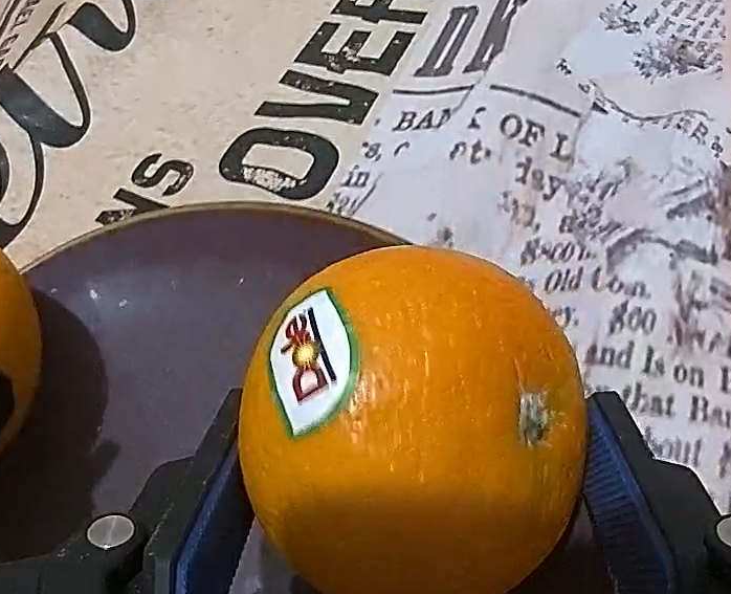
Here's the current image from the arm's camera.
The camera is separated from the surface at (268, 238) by 0.17m.
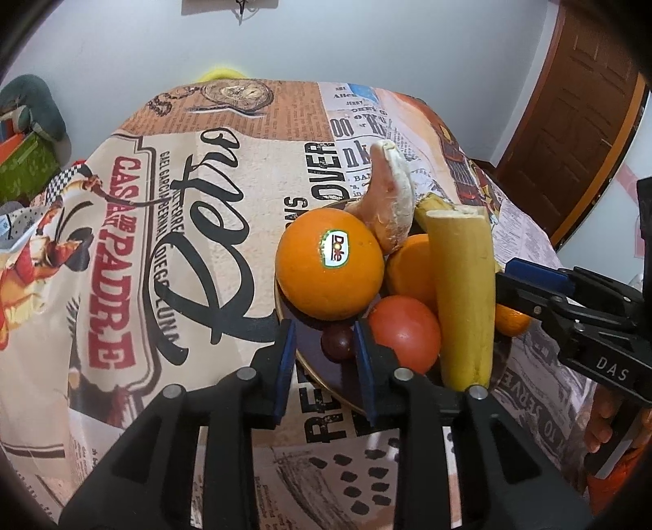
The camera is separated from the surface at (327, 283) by 0.12m.
